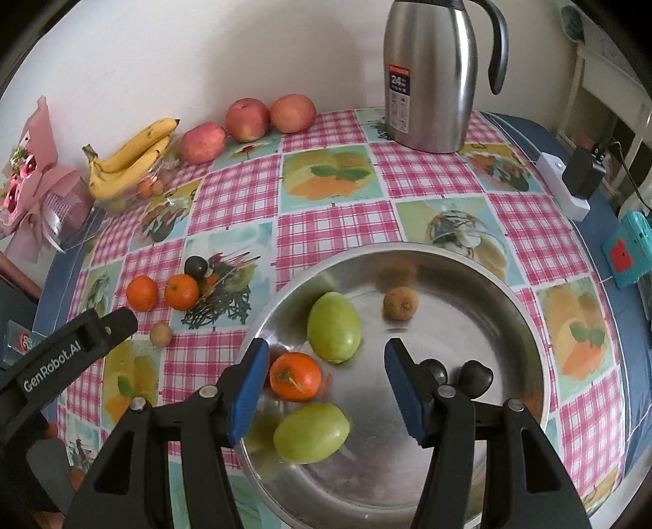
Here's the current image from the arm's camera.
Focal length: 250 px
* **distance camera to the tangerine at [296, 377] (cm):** 16
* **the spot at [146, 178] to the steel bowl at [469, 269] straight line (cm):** 44
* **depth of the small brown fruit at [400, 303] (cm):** 18
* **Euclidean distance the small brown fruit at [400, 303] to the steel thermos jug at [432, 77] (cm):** 26
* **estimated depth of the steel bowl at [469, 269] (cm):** 17
